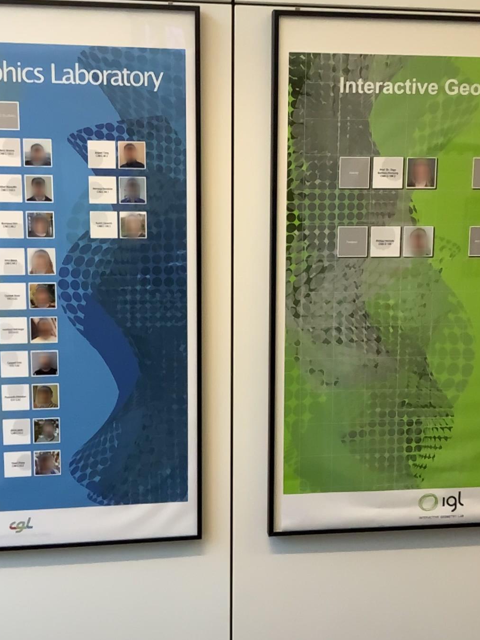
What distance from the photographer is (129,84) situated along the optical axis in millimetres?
1737

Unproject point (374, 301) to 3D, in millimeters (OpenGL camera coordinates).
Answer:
(337, 47, -1891)

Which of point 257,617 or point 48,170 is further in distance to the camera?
point 257,617

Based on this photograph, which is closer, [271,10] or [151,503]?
[271,10]

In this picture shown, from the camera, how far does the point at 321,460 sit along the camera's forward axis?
1.94 meters

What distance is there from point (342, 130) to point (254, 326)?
523 mm

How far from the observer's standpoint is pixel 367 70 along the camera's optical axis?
1.80 meters

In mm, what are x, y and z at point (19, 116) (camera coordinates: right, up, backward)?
(-503, 464, -1721)

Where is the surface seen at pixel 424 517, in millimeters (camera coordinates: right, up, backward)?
(484, -519, -2002)

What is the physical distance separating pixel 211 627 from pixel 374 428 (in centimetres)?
67

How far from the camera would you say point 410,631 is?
2.08 m

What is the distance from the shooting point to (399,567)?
205 cm

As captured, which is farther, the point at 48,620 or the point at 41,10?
the point at 48,620

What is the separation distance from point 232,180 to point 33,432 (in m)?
0.78

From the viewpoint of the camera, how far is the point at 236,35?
1769 mm

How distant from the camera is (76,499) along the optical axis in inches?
74.2

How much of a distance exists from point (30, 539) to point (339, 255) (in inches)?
40.7

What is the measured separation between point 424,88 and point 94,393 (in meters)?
1.09

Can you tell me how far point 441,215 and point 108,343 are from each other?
34.7 inches

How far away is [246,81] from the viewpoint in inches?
70.4

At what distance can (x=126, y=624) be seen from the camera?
198 cm
